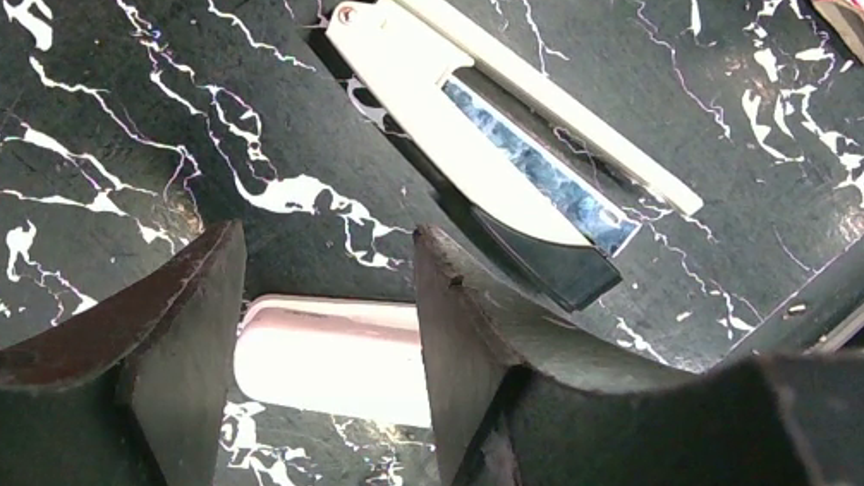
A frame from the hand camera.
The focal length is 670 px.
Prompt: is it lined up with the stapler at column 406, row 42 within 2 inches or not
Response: Yes

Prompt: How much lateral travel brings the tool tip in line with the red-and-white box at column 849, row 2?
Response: Right: 8.0 inches

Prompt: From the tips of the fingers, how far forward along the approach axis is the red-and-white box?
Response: Approximately 5.2 inches

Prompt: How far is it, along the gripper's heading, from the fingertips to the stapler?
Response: Approximately 3.8 inches

